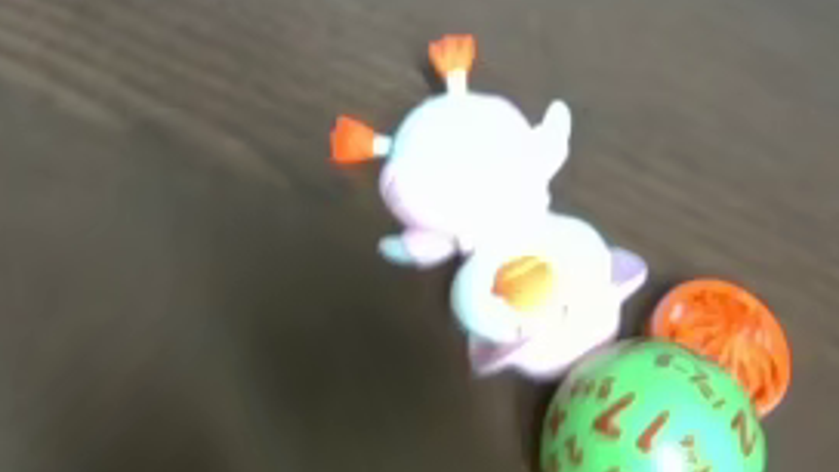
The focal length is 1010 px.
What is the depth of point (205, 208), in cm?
33.8
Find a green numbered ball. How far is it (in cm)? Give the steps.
Position in the image: (652, 439)
Edges: (541, 448), (763, 448)
Apparent span = 763 − 541 = 222 px
Physical span ≈ 6.3 cm
Distance from the camera = focal length × physical span / apparent span = 1010 × 6.3 / 222 = 28.7 cm
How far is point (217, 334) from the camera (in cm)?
31.7
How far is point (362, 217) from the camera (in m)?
0.353
